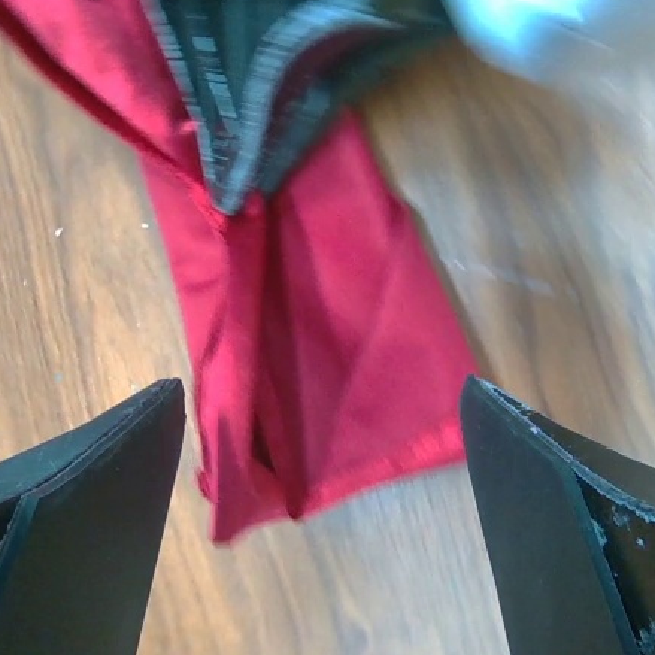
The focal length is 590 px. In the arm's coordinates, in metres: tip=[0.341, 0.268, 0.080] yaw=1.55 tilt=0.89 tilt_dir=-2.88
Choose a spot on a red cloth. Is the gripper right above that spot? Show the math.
Red cloth: at (328, 348)
Where the gripper would land: (376, 366)
Error right in the image ≈ -0.018 m
Error up in the image ≈ 0.006 m
Image right, in the arm's axes = (cos(yaw), sin(yaw)) = (cos(1.55), sin(1.55)) = (0.021, 1.000)
Image up, in the arm's axes = (-sin(yaw), cos(yaw)) = (-1.000, 0.021)
Move = error right * image right + error up * image up = -0.018 * (0.021, 1.000) + 0.006 * (-1.000, 0.021) = (-0.006, -0.018) m
Goal = tip + move = (0.341, 0.268) + (-0.006, -0.018) = (0.335, 0.250) m
Length of the move = sqrt((-0.006)^2 + (-0.018)^2) = 0.019 m
Lined up (within 0.02 m)? 0.019 < 0.02, so yes
